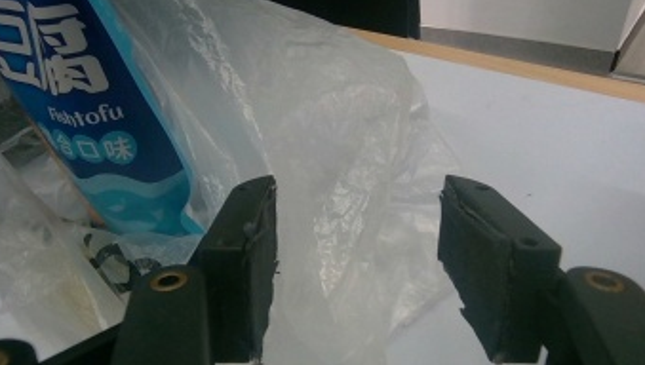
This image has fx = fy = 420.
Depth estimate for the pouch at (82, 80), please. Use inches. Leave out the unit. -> 6.4
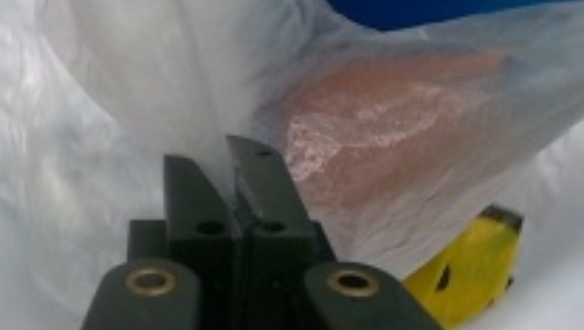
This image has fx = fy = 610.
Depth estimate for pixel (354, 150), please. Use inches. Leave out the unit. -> 5.7
